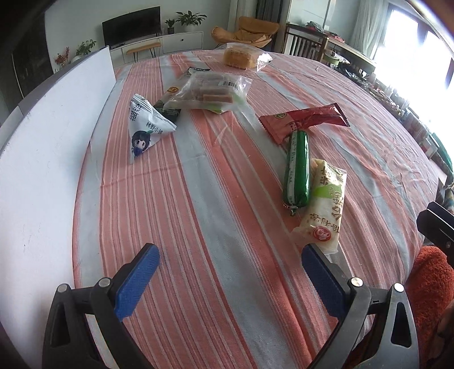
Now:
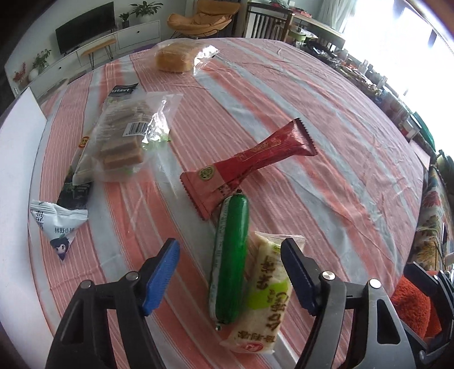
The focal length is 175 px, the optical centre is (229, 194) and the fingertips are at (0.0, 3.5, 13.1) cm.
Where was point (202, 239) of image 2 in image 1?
[276, 155]
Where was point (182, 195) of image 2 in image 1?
[259, 130]
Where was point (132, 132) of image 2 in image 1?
[225, 84]
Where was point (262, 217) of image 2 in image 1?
[315, 153]
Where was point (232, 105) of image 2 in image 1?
[287, 94]
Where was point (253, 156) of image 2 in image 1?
[310, 111]
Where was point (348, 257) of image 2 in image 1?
[378, 200]
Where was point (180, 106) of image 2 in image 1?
[250, 86]
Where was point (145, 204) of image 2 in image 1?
[229, 130]
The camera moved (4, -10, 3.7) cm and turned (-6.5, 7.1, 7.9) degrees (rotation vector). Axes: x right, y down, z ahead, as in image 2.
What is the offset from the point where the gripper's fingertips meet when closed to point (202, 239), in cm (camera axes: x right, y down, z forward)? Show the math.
In image 1: (276, 155)
Lens distortion: small
Without the rotation = (276, 155) rotated by (6.5, -7.1, -7.9) degrees = (247, 130)
Shift in y = 130 - 239 = -109 px
Pixels from centre = 130 - 194 = -64 px
Depth = (focal length * move down - pixels from centre * move ahead) / shift = (175 * (-10) - (-64) * 3.7) / (-109) = (-1750 - (-236.8)) / (-109) = -1513.2 / (-109) = 13.9 cm
Right of the camera = (x - centre x) * depth / focal length = (202 - 229) * 13.9 / 175 = -2.1 cm
Down from the camera = (y - centre y) * depth / focal length = (239 - 194) * 13.9 / 175 = 3.6 cm
From the fingertips = (right, down, depth) - fingertips = (-2.1, 3.6, 13.9) - (0.0, 3.5, 13.1) = (-2.1, 0.1, 0.8) cm
Would closing now pinch that exact spot? maybe
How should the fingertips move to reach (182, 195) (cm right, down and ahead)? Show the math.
In image 1: (259, 130)
Lens distortion: small
Without the rotation = (259, 130) rotated by (6.5, -7.1, -7.9) degrees = (227, 105)
Shift in y = 105 - 195 = -90 px
Pixels from centre = 105 - 194 = -89 px
Depth = (focal length * move down - pixels from centre * move ahead) / shift = (175 * (-10) - (-89) * 3.7) / (-90) = (-1750 - (-329.3)) / (-90) = -1420.7 / (-90) = 15.8 cm
Right of the camera ≈ -4.4 cm
Down from the camera ≈ 0.0 cm
From the fingertips = (right, down, depth) - fingertips = (-4.4, 0.0, 15.8) - (0.0, 3.5, 13.1) = (-4.4, -3.5, 2.7) cm
Would closing now pinch that exact spot? no
